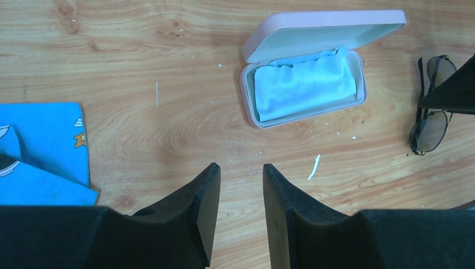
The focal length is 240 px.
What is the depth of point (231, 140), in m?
0.257
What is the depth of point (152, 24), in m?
0.232
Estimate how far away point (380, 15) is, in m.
0.220
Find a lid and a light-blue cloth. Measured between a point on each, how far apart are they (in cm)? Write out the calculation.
Lid: pixel (307, 27), depth: about 19.3 cm
Light-blue cloth: pixel (299, 86), depth: about 27.7 cm
Gap across the image: about 3.3 cm
Depth gap = 27.7 - 19.3 = 8.4 cm
Straight-line distance = sqrt(gap across the image^2 + depth gap^2) = sqrt(3.3^2 + 8.4^2) = 9.0 cm
